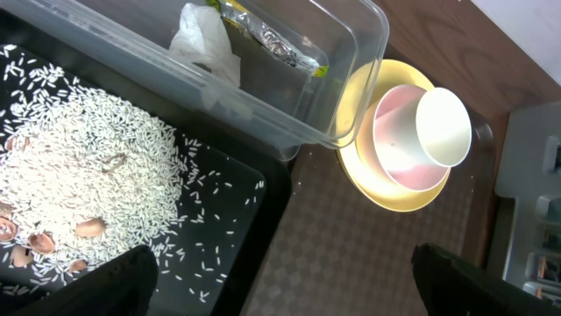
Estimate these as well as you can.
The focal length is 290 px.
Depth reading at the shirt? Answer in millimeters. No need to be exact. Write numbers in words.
shirt not visible
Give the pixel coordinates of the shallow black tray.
(254,219)
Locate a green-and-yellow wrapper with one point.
(273,39)
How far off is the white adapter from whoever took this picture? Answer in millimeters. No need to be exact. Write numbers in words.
no white adapter visible
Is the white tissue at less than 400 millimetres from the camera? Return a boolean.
true
